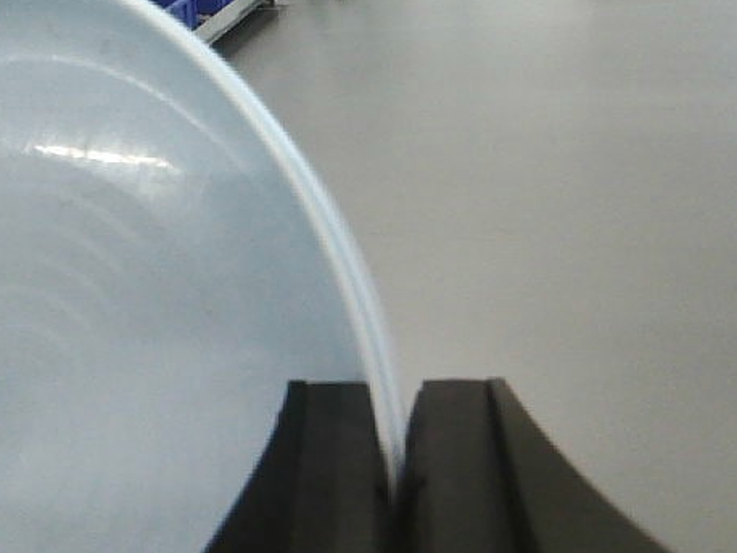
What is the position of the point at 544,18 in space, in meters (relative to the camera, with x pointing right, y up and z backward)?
(0.719, 1.056, -3.168)

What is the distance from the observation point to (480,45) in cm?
301.6

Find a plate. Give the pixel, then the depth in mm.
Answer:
[87, 314], 169 mm

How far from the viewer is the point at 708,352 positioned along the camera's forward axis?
1514mm

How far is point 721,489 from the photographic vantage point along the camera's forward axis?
4.169 feet

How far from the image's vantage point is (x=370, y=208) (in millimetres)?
2139

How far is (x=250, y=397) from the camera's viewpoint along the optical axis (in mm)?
158

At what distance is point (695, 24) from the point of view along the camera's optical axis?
287.2 centimetres

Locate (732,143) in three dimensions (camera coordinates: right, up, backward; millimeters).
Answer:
(996, 363, -2135)

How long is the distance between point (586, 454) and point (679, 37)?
1989 millimetres

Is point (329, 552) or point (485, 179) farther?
point (485, 179)

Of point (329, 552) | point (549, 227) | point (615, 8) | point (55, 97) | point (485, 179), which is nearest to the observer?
point (329, 552)

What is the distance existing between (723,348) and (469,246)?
0.628 metres

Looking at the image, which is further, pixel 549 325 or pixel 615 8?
pixel 615 8

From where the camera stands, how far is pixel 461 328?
168.3 cm

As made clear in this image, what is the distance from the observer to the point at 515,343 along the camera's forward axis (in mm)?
1621

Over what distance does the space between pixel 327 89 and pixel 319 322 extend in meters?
2.836
